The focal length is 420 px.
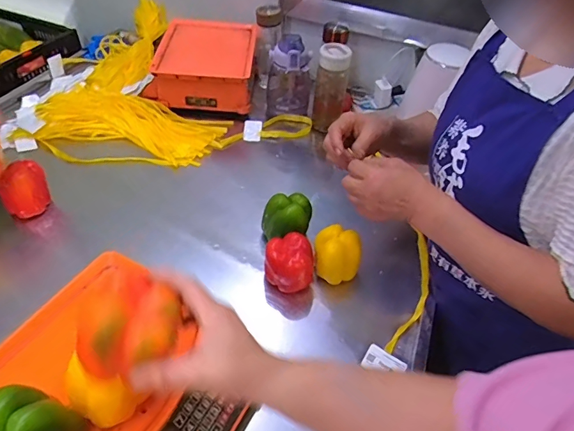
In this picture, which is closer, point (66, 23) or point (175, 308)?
point (175, 308)

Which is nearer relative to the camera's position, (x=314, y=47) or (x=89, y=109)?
(x=89, y=109)

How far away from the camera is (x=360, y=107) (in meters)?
1.179

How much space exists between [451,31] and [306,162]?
20.03 inches

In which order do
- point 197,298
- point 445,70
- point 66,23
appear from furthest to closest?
point 66,23 → point 445,70 → point 197,298

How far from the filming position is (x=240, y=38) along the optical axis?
1.285 metres

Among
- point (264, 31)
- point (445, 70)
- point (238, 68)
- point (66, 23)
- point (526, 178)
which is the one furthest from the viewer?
point (66, 23)

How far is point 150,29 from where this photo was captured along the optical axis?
4.680 feet

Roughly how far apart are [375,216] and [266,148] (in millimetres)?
793

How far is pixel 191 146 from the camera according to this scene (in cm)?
101.2

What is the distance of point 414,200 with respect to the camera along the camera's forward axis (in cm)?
55.1

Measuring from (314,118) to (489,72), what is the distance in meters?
0.567

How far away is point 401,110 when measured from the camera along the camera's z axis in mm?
1214

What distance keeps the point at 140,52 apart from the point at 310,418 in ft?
4.065

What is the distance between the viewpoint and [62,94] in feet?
3.647

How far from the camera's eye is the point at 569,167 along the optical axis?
46.8 cm

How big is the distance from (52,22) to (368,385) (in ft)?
5.845

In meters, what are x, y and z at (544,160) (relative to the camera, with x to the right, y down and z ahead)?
(0.297, -0.064, 0.485)

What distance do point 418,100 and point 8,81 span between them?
4.127 feet

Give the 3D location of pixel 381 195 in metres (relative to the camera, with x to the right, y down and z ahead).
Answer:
(0.127, -0.026, 0.567)

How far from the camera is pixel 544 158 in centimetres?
48.4

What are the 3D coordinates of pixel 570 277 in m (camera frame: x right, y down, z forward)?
(0.313, 0.068, 0.465)

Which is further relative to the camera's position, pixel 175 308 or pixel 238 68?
pixel 238 68
